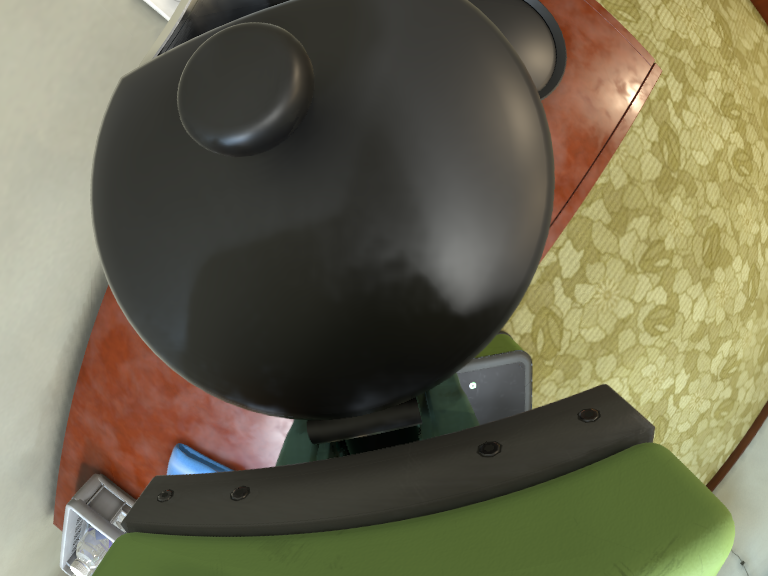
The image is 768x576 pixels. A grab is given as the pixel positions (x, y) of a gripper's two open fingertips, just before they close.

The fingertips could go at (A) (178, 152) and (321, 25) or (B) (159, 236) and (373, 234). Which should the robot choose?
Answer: A

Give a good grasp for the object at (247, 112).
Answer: [[164, 114], [379, 104]]

